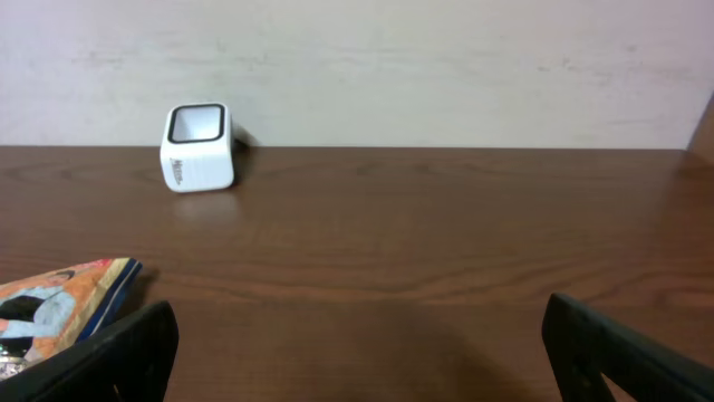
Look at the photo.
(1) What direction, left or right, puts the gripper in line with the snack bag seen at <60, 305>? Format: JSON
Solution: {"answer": "left"}
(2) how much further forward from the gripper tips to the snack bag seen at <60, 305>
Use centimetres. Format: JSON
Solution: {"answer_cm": 12}
